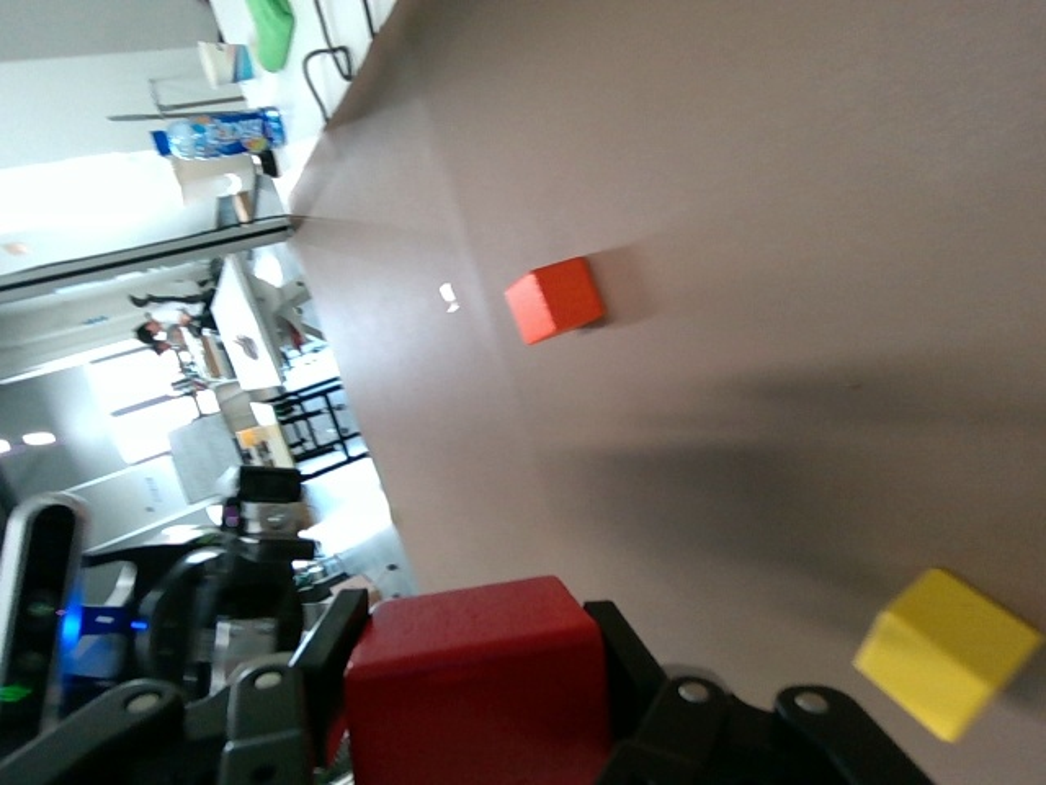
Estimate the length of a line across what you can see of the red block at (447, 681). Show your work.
Physical span ~ 5.1 cm
Endpoints: (345, 681), (605, 681)
Span in the image = 605 - 345 = 260 px
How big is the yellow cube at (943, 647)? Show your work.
Physical span ~ 6.6 cm
Endpoints: (897, 703), (986, 598)
Span in the image = sqrt((986 - 897)**2 + (703 - 598)**2) = 138 px
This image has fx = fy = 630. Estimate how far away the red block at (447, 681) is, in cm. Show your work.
Distance from the camera = focal length * physical span / span in the image = 630 * 5.1 / 260 = 12.4 cm
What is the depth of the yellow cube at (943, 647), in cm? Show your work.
Distance from the camera = focal length * physical span / span in the image = 630 * 6.6 / 138 = 30.1 cm
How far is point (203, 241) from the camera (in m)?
1.17
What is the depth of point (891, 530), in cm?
33.2
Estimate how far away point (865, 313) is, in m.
0.30
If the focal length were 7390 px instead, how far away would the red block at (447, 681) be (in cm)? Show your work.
Distance from the camera = focal length * physical span / span in the image = 7390 * 5.1 / 260 = 145.0 cm
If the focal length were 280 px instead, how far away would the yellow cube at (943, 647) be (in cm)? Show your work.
Distance from the camera = focal length * physical span / span in the image = 280 * 6.6 / 138 = 13.4 cm
